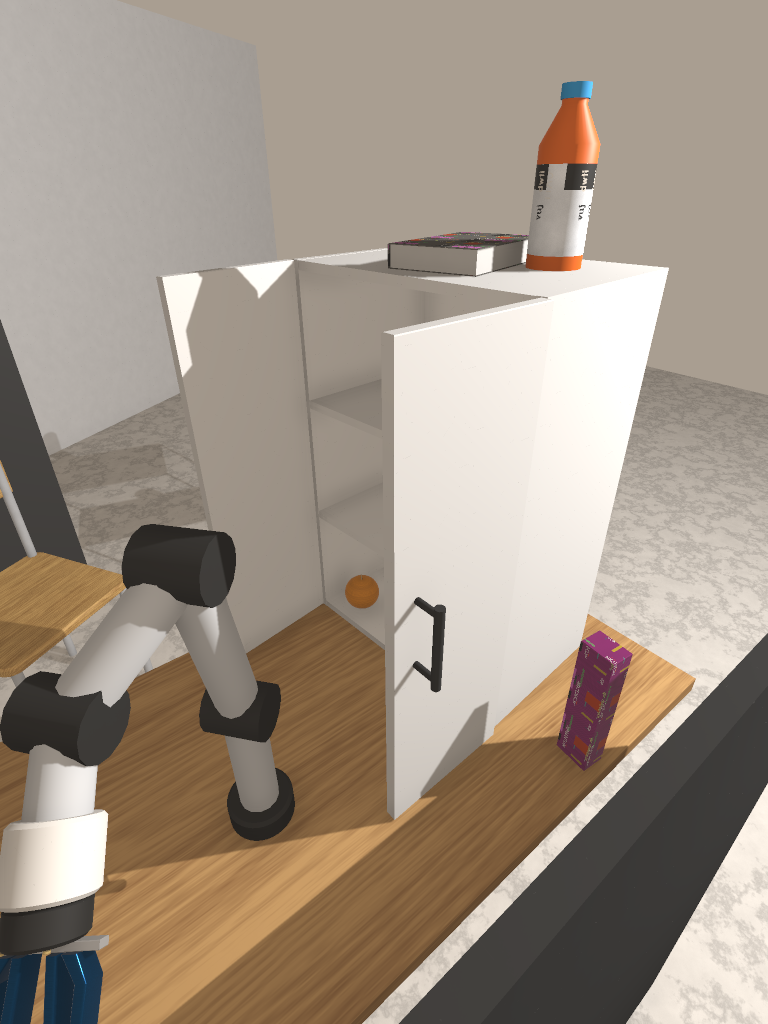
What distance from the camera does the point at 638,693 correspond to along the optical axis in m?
0.856

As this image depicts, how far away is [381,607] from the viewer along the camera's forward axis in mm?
1014

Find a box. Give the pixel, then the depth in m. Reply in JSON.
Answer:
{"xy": [593, 698], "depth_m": 0.688}

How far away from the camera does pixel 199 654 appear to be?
19.71 inches

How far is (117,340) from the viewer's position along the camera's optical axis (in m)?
3.977

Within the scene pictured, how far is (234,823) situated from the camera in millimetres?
666

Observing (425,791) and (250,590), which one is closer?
(425,791)

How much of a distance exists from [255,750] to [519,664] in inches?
14.79

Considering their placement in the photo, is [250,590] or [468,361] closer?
[468,361]

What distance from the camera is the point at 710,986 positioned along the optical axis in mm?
1236

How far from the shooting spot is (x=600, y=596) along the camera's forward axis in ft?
7.791

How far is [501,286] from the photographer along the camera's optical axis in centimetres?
54.7

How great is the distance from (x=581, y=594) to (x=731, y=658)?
1.618 m

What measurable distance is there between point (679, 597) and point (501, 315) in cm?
229.6

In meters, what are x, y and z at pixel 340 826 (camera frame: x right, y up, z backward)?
(-0.054, -0.387, -0.686)

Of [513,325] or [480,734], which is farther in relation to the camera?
[480,734]

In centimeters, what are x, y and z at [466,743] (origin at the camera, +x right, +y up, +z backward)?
(11.0, -30.9, -74.3)

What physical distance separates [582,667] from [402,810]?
28.6 centimetres
